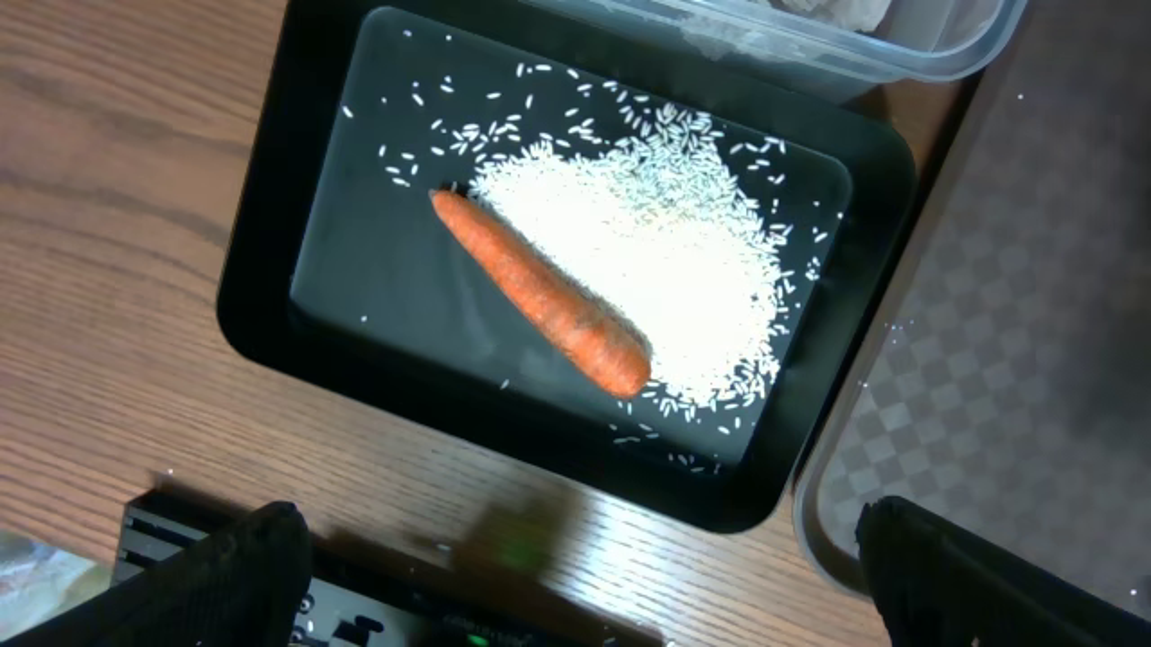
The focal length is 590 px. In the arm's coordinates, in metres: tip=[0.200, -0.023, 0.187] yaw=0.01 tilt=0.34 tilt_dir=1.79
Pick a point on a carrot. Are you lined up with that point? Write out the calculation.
Carrot: at (597, 344)
Going straight down, the gripper lands at: (605, 351)
Gap right in the image ≈ -0.003 m
Gap up in the image ≈ 0.004 m
Image right, in the arm's axes = (cos(yaw), sin(yaw)) = (cos(0.01), sin(0.01)) = (1.000, 0.010)
Image up, in the arm's axes = (-sin(yaw), cos(yaw)) = (-0.010, 1.000)
Move = gap right × image right + gap up × image up = -0.003 × (1.000, 0.010) + 0.004 × (-0.010, 1.000) = (-0.003, 0.004) m
New position = tip + move = (0.200, -0.023) + (-0.003, 0.004) = (0.197, -0.019) m
Distance to move = √((-0.003)² + 0.004²) = 0.005 m
Lined up (within 0.02 m)? 0.005 < 0.02, so yes
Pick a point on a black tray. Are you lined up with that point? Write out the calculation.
Black tray: at (342, 311)
Going straight down, the gripper lands at: (605, 351)
Gap right in the image ≈ -0.137 m
Gap up in the image ≈ 0.013 m
Image right, in the arm's axes = (cos(yaw), sin(yaw)) = (cos(0.01), sin(0.01)) = (1.000, 0.010)
Image up, in the arm's axes = (-sin(yaw), cos(yaw)) = (-0.010, 1.000)
Move = gap right × image right + gap up × image up = -0.137 × (1.000, 0.010) + 0.013 × (-0.010, 1.000) = (-0.137, 0.012) m
New position = tip + move = (0.200, -0.023) + (-0.137, 0.012) = (0.063, -0.011) m
Distance to move = √((-0.137)² + 0.012²) = 0.138 m
Lined up (within 0.02 m)? 0.138 ≥ 0.02, so no
